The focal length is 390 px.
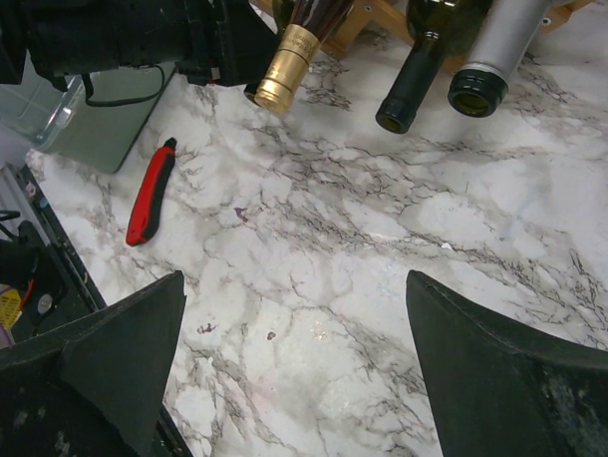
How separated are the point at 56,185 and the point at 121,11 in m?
0.484

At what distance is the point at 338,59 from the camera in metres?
0.470

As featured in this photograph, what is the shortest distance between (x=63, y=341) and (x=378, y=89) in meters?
0.410

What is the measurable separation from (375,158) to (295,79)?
0.443ft

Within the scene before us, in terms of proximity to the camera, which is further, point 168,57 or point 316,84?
point 316,84

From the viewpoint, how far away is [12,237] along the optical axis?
633mm

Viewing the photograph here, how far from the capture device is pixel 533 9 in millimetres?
204

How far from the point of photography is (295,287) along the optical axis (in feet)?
1.291

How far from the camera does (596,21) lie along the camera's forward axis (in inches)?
13.64

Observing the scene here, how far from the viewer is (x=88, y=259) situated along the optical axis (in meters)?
0.558

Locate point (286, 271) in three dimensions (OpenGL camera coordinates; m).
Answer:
(-0.018, -0.045, -0.405)

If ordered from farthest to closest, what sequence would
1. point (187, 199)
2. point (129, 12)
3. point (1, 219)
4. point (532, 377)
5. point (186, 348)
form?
point (1, 219) > point (187, 199) > point (186, 348) > point (129, 12) > point (532, 377)

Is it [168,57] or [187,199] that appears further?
[187,199]

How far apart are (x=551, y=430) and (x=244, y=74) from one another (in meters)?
0.338

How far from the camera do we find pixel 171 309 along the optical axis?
0.135 meters

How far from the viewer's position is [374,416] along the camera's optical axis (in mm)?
321

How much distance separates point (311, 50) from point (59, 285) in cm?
48.8

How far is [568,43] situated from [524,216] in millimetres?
172

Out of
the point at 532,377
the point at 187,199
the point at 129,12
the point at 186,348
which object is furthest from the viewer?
the point at 187,199

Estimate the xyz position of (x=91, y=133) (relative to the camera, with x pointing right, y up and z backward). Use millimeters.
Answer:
(-289, 129, -531)

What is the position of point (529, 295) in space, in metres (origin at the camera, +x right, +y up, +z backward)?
(0.176, -0.052, -0.299)

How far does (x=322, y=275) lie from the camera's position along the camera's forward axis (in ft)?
1.263
